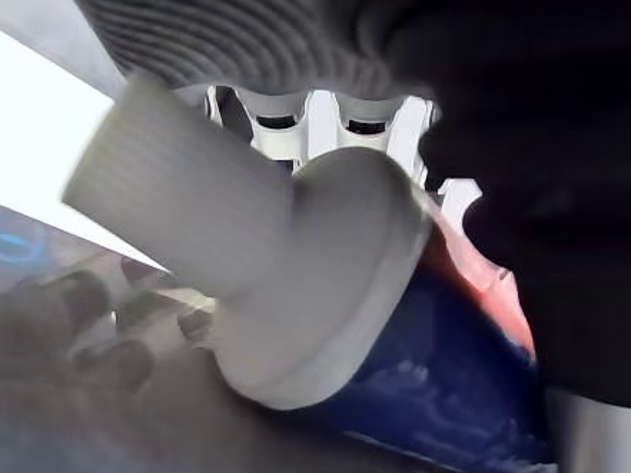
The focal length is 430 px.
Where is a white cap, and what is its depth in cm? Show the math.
Pixel: (308, 257)
Opposite edges: (88, 150), (387, 315)
Size in pixels = sqrt((387 - 88)^2 + (315 - 150)^2) = 342 px
Real size ≈ 4.4 cm
Distance from the camera = focal length * real size / size in pixels = 430 * 4.4 / 342 = 5.5 cm
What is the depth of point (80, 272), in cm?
10.6
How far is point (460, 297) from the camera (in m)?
0.067
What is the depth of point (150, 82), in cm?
6.3
